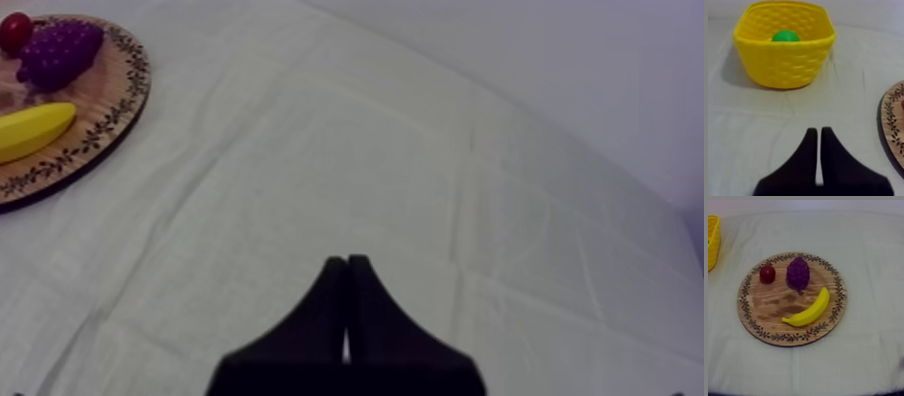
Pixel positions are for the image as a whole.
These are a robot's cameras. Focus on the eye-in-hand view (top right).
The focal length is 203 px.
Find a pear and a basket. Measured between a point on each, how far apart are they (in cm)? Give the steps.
Pear: at (785, 35), depth: about 43.5 cm
Basket: at (783, 57), depth: about 33.3 cm
Difference across the image: about 7.5 cm
Depth difference = 43.5 - 33.3 = 10.2 cm
Total distance = sqrt(difference across the image^2 + depth difference^2) = sqrt(7.5^2 + 10.2^2) = 12.7 cm
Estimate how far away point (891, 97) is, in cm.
41.2
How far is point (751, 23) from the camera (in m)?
0.439
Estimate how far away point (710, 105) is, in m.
0.357
